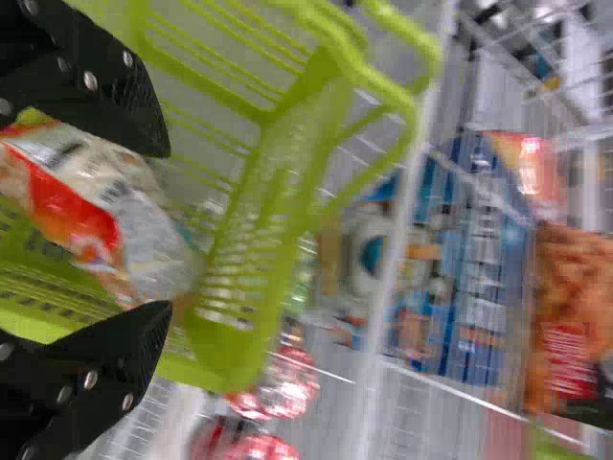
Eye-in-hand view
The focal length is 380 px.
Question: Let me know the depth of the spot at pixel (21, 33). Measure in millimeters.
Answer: around 98 mm

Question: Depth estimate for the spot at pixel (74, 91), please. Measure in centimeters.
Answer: around 11.4 cm

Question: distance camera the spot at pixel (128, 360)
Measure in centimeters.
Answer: around 13.1 cm

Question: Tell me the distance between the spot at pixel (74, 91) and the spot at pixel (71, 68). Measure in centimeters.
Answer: around 0.7 cm

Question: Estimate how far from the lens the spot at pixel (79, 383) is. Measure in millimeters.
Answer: around 109 mm

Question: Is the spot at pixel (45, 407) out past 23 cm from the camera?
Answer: no

